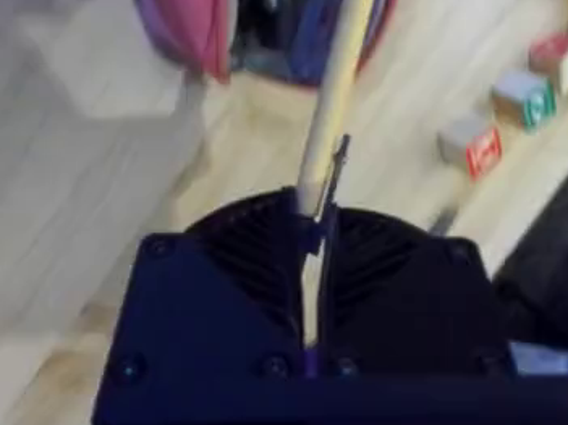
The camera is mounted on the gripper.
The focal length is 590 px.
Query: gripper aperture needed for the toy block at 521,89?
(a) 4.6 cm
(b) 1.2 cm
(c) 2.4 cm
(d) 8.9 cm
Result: a
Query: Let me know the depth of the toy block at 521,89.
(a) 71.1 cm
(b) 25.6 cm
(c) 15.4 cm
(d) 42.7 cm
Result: d
